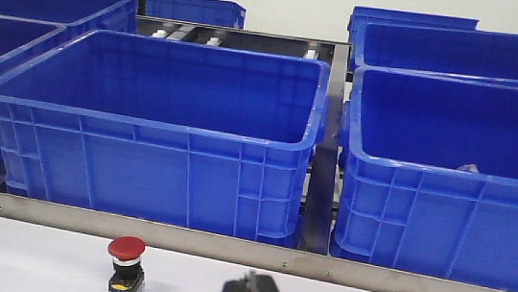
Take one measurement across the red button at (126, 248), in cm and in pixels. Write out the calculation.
Actual size ≈ 3.6 cm
Opposite edges: (108, 248), (144, 248)
Apparent size = 144 − 108 = 36 px
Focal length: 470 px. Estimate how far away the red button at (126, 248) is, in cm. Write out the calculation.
Distance = focal length × actual size / apparent size = 470 × 3.6 / 36 = 47.0 cm
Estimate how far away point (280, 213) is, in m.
0.585
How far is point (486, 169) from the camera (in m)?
0.795
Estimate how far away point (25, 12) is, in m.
1.173
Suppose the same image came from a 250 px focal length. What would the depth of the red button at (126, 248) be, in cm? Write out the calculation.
Distance = focal length × actual size / apparent size = 250 × 3.6 / 36 = 25.0 cm
